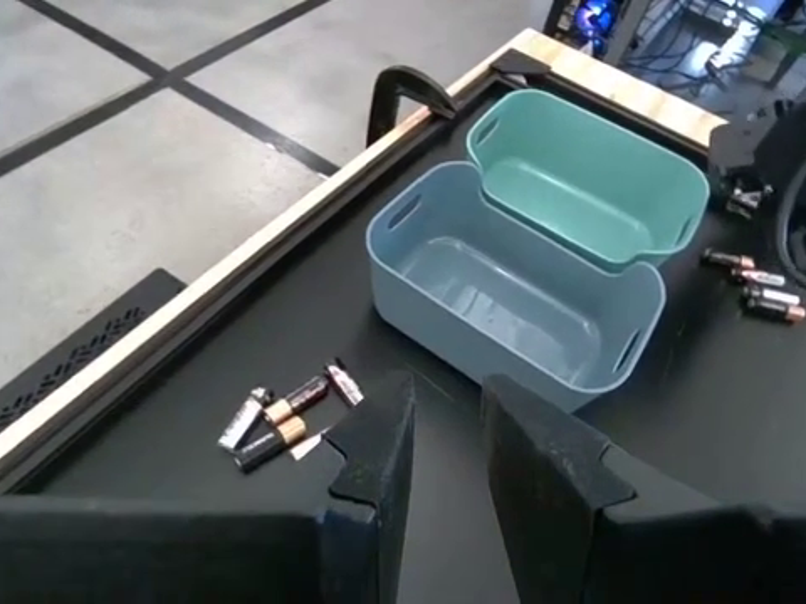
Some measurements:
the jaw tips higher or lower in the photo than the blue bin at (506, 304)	Lower.
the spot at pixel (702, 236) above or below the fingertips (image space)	Above.
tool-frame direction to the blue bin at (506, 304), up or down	Down.
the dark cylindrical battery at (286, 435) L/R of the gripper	Left.
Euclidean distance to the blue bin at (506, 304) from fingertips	0.370 meters.
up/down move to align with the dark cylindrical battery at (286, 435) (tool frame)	Down 0.149 meters.
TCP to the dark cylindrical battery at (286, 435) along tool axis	0.215 meters.
